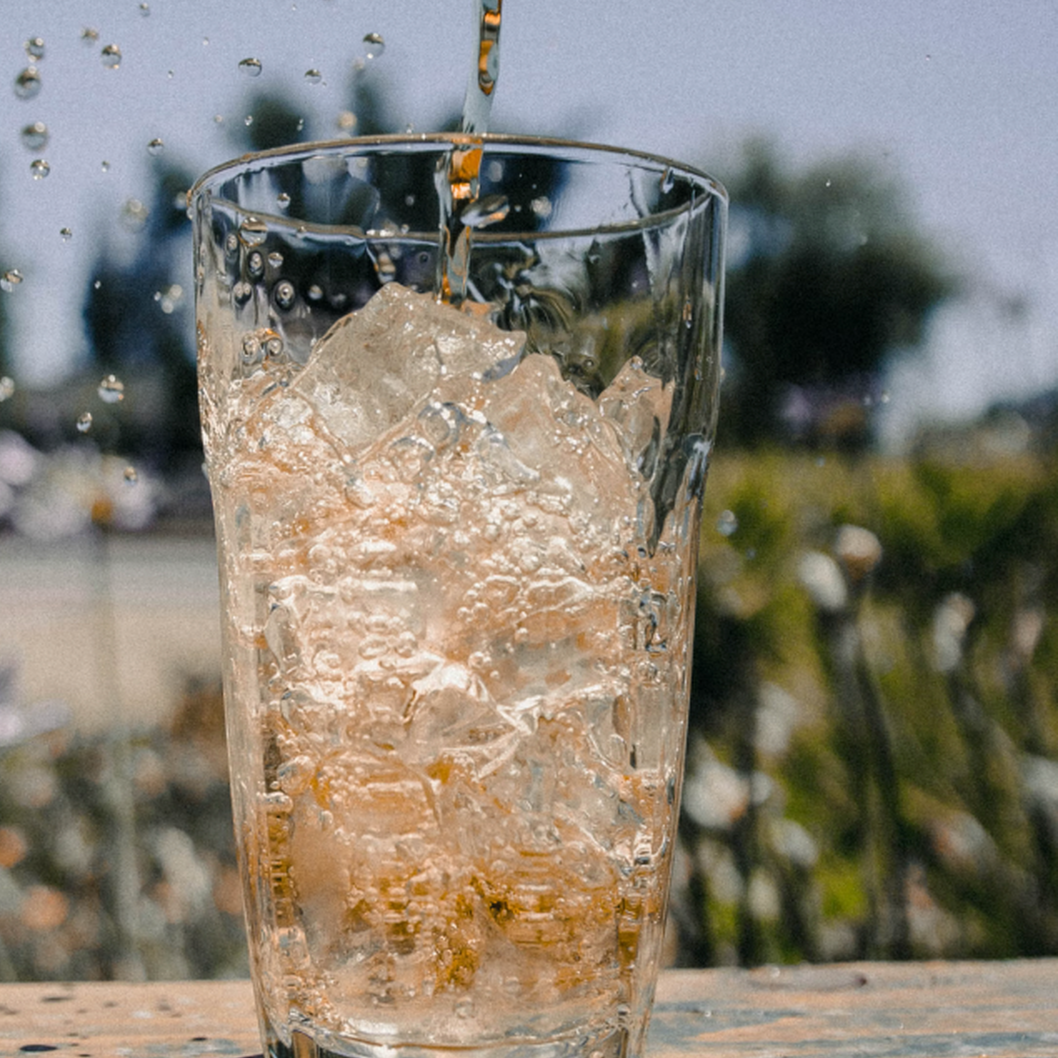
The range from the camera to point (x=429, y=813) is 34.2 centimeters.
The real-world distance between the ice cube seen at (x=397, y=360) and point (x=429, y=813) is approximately 7.1 centimeters.
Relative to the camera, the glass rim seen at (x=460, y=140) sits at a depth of 36.4 centimeters.
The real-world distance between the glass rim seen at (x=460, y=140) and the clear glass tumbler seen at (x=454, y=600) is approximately 7.5 centimeters.
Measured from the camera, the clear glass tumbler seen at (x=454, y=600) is 34.4 centimeters away.
